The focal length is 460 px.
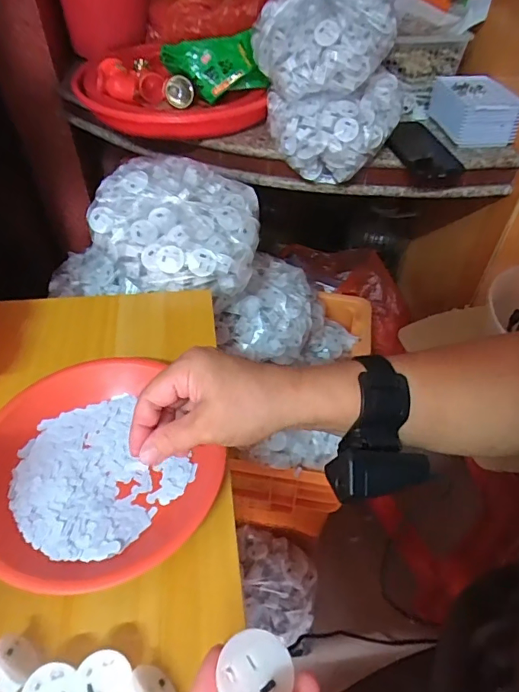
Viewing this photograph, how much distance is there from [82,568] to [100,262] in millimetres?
416

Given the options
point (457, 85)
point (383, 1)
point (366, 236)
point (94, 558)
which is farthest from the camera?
point (366, 236)

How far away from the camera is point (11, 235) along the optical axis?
919mm

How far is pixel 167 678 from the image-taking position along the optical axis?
11.71 inches

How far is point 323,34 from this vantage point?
1.843 feet

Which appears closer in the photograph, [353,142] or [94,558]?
[94,558]

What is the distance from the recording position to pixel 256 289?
0.690 meters

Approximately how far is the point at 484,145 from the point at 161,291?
56.9 centimetres

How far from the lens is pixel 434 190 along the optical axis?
716mm

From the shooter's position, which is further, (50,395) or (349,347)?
(349,347)

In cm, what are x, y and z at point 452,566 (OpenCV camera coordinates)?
(29.3, 33.3, 71.4)

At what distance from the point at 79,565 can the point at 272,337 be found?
1.313 feet

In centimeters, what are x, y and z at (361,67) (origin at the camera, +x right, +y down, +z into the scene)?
(13.5, -37.0, 58.8)

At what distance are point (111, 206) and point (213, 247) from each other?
13.7 centimetres

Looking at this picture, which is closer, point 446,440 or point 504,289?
point 446,440

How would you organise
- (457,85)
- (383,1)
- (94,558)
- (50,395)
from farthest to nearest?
(457,85) → (383,1) → (50,395) → (94,558)

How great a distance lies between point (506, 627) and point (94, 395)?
1.174 feet

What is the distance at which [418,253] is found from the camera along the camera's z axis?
3.469ft

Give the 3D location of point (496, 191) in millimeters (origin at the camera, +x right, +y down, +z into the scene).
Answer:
(387, -253, 733)

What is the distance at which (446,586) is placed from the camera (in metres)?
0.728

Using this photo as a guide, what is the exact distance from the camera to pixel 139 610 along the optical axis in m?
0.326

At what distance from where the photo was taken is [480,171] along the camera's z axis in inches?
27.38

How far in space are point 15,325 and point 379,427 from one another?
1.310ft
